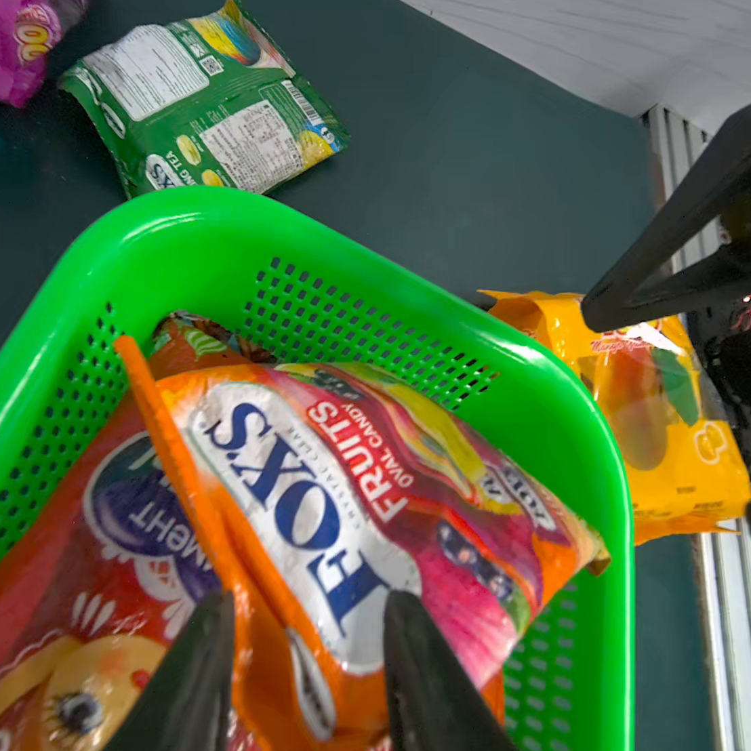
Prompt: Camera distance of the green Spring Tea bag near (x=203, y=99)? (in centimetres) Round it. Number only.
Response: 28

Prompt: If the end effector should aim straight at the green Spring Tea bag near (x=203, y=99), what in-plane move is needed? (in centimetres) Round it. Number only. Use signs: + is right and up.
Response: (-7, 10)

